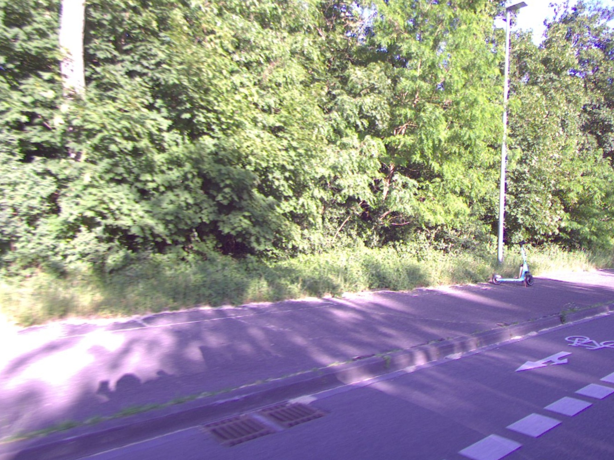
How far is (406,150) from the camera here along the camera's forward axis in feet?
45.5

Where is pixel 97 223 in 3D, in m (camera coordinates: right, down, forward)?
(-3.68, -0.11, 8.12)

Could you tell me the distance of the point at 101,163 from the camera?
8189 mm

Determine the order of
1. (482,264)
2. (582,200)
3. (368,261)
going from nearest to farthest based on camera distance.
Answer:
(368,261)
(482,264)
(582,200)

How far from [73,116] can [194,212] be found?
257 cm

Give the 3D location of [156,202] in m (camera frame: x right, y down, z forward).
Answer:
(-2.80, -0.50, 8.63)

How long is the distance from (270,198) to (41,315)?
16.0 feet

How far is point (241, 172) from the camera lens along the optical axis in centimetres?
842

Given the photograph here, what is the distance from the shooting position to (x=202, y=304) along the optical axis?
25.4 feet

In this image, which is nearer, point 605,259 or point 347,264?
point 347,264

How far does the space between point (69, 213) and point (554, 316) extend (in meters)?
9.04

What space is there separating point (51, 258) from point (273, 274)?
4.01 meters

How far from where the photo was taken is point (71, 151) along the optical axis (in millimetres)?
9588

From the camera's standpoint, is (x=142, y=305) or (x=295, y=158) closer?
(x=142, y=305)

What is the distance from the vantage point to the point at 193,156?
8387 mm

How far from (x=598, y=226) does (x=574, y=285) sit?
10090mm

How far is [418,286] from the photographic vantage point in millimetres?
11263

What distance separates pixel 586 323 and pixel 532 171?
36.6ft

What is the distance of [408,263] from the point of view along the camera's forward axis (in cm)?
1223

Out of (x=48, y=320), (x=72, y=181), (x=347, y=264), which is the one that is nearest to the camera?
(x=48, y=320)

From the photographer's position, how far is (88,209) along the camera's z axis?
7.62 m

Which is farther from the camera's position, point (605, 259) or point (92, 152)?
point (605, 259)

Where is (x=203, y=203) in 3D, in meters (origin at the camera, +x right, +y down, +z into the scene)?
(-1.98, -0.48, 8.86)
